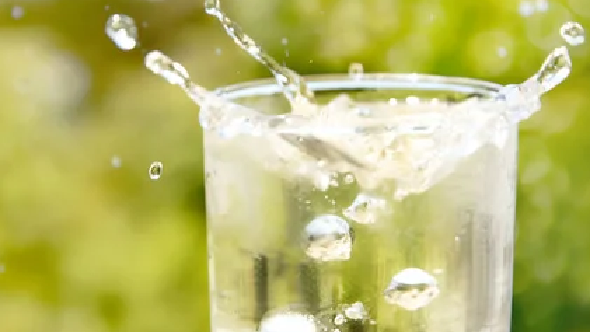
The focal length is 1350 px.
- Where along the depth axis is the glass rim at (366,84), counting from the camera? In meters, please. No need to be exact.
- About 0.31 m.
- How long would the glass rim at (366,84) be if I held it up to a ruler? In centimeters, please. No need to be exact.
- About 6 cm.
